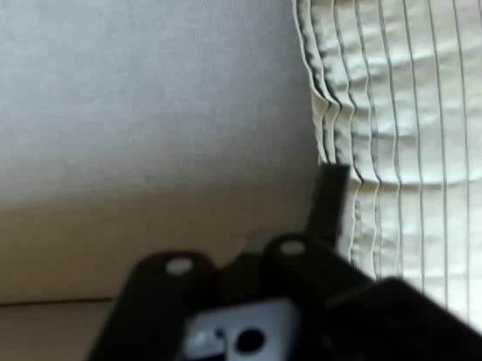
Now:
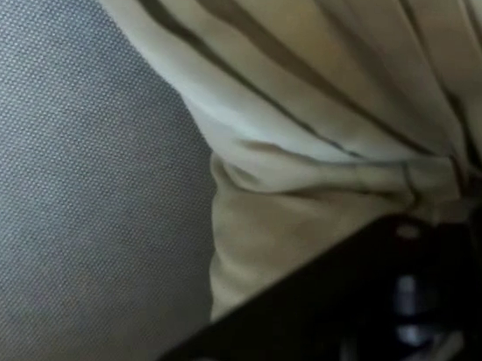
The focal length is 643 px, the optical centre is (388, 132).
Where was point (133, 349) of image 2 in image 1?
[289, 195]
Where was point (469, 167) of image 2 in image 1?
moved
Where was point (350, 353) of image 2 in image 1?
on the gripper
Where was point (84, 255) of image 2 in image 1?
[277, 147]
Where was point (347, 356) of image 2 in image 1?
on the gripper
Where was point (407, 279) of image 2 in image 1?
on the gripper
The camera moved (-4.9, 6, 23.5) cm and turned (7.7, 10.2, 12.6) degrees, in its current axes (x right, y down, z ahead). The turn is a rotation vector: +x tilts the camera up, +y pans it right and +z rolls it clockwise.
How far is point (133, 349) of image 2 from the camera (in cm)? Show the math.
In image 1: (289, 195)
Lens distortion: small
Corrected for the turn = (289, 195) rotated by (-7.7, -10.2, -12.6) degrees = (191, 323)
Shift in x = 191 - 133 = 58 px
Pixels from centre = 191 - 388 = -197 px
Depth = (focal length · move right - pixels from centre · move ahead) / shift = (643 · (-4.9) - (-197) · 23.5) / 58 = (-3150.7 - (-4629.5)) / 58 = 1478.8 / 58 = 25.5 cm
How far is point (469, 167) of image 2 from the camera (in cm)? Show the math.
In image 1: it moved, so can't triangulate
Estimated depth ≈ 14.5 cm
